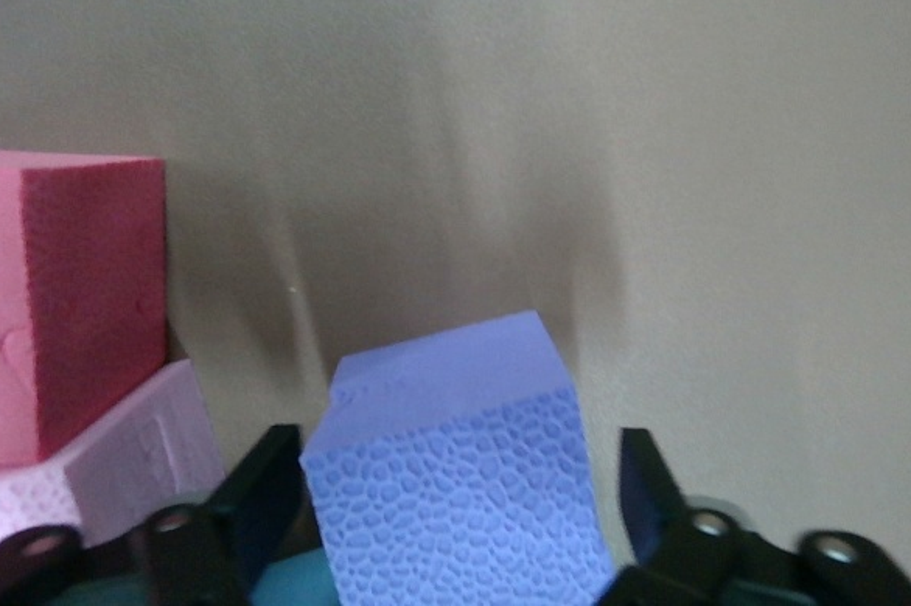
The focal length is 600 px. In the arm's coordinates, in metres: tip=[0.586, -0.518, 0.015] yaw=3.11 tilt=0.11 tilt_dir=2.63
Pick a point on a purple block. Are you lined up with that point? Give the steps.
Purple block: pixel (454, 484)
Where the gripper would land: (459, 467)
Gap right in the picture ≈ -0.002 m
Gap up in the picture ≈ 0.018 m (measured in the arm's xy plane; from this camera angle, the point appears below the landing spot)
Picture right, in the arm's axes = (cos(yaw), sin(yaw)) = (cos(3.11), sin(3.11)) = (-1.000, 0.032)
Picture up, in the arm's axes = (-sin(yaw), cos(yaw)) = (-0.032, -1.000)
Move = gap right * picture right + gap up * picture up = -0.002 * (-1.000, 0.032) + 0.018 * (-0.032, -1.000) = (0.001, -0.018) m
New position = tip + move = (0.586, -0.518) + (0.001, -0.018) = (0.587, -0.536) m
Length of the move = sqrt(0.001^2 + (-0.018)^2) = 0.018 m
Lined up (within 0.02 m)? 0.018 < 0.02, so yes
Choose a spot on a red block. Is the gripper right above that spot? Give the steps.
Red block: pixel (73, 303)
Where the gripper would land: (459, 467)
Gap right in the picture ≈ -0.082 m
Gap up in the picture ≈ 0.054 m
Picture right, in the arm's axes = (cos(yaw), sin(yaw)) = (cos(3.11), sin(3.11)) = (-1.000, 0.032)
Picture up, in the arm's axes = (-sin(yaw), cos(yaw)) = (-0.032, -1.000)
Move = gap right * picture right + gap up * picture up = -0.082 * (-1.000, 0.032) + 0.054 * (-0.032, -1.000) = (0.080, -0.057) m
New position = tip + move = (0.586, -0.518) + (0.080, -0.057) = (0.666, -0.575) m
Length of the move = sqrt(0.080^2 + (-0.057)^2) = 0.098 m
Lined up (within 0.02 m)? 0.098 >= 0.02, so no
